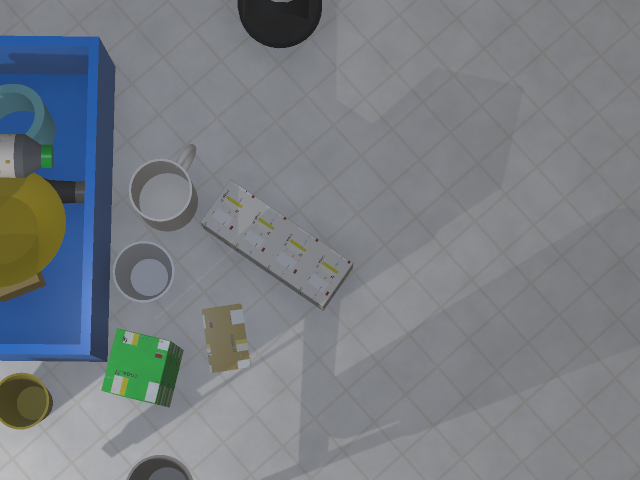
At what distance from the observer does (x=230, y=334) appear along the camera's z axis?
229.9cm

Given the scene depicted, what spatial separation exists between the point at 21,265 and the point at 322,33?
0.515 meters

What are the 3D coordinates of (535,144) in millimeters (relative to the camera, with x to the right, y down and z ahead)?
(290, -129, 2329)

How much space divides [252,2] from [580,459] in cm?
73.5

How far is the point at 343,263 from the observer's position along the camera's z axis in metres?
2.239

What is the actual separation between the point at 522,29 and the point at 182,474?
756 millimetres

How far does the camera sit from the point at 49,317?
7.549 ft

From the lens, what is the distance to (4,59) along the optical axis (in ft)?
7.399

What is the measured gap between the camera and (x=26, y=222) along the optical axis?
224.1 centimetres

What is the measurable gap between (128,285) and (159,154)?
7.28 inches

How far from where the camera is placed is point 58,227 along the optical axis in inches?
87.63

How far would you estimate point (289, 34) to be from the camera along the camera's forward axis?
231.4 cm

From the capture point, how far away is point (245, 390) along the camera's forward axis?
229.1 centimetres

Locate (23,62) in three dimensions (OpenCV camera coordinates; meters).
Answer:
(-0.389, -0.233, 2.271)
